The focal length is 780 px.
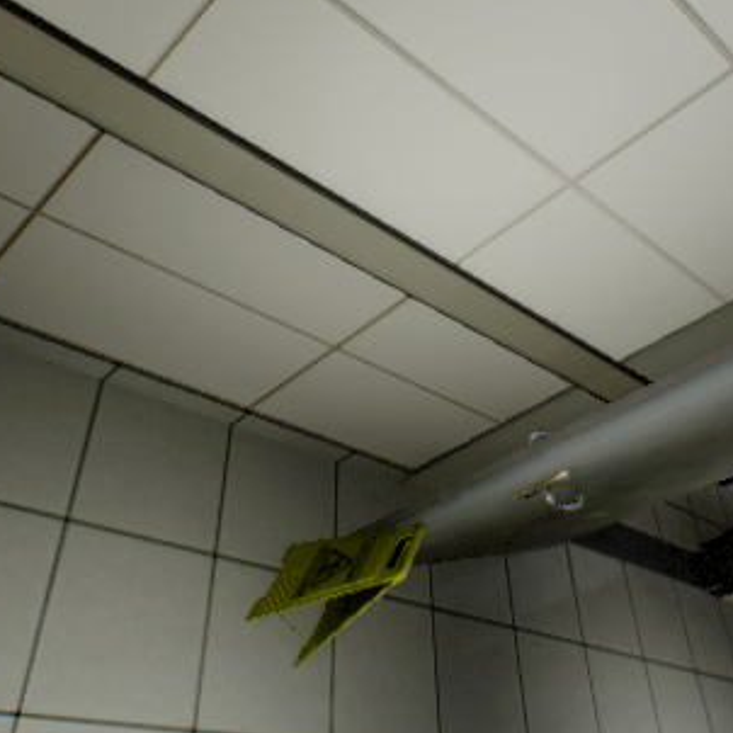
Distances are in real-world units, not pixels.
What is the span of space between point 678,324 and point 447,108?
1.24 metres

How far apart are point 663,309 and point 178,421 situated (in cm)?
171

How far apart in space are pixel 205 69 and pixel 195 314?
93cm

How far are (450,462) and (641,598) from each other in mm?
1779

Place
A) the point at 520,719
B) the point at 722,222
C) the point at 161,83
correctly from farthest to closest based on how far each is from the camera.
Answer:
1. the point at 520,719
2. the point at 722,222
3. the point at 161,83

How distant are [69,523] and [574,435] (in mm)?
1499

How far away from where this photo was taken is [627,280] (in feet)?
7.66

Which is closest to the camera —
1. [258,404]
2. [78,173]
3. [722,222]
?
[78,173]

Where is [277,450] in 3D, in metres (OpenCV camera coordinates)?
(-0.32, 0.29, 3.10)

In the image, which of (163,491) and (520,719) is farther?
(520,719)

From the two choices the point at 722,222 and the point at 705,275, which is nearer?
the point at 722,222

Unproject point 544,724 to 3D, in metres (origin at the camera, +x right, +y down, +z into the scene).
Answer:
(0.76, 1.45, 3.44)

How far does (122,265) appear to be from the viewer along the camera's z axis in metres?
2.27

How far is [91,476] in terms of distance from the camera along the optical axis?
2570mm

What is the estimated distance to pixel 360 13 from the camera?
5.15 feet

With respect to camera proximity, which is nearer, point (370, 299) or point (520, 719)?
point (370, 299)

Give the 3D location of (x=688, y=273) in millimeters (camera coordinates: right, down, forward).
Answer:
(1000, -297, 2308)

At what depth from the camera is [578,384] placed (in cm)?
276

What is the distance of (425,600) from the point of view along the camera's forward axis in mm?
3286

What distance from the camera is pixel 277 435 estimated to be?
121 inches

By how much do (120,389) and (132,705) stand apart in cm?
95

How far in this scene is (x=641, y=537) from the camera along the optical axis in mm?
4570

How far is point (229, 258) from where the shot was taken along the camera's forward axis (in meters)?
2.24
